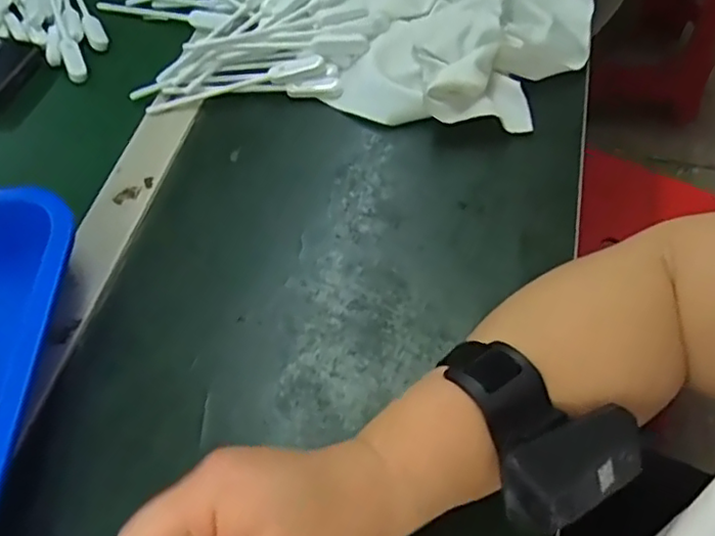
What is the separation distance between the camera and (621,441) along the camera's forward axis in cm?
28.6

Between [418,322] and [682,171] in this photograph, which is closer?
[418,322]

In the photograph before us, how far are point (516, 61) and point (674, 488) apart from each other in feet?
1.337

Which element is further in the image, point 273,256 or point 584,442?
point 273,256

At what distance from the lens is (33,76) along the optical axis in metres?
0.545

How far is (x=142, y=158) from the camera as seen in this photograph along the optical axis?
18.97 inches

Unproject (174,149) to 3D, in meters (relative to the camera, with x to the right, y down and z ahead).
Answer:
(-0.137, -0.089, 0.483)

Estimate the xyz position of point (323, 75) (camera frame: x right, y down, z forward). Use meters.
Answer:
(-0.027, -0.155, 0.508)

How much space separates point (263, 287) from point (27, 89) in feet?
0.962

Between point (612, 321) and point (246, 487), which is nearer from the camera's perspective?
point (246, 487)

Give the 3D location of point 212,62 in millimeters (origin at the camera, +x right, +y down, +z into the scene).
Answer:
(-118, -166, 516)

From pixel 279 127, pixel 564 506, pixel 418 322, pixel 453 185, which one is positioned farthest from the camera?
pixel 279 127

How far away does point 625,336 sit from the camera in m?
0.322

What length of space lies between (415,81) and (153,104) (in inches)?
8.23

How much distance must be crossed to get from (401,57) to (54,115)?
0.287m

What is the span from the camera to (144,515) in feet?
0.815

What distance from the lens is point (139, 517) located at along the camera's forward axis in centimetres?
24.9

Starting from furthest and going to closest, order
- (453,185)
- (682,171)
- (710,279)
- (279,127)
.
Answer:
(682,171) > (279,127) > (453,185) > (710,279)

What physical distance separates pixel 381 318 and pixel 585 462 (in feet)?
0.538

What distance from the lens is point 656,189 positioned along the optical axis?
0.786 m

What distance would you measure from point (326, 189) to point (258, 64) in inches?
5.34

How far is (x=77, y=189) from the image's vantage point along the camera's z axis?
1.570 ft

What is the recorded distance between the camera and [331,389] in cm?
37.9
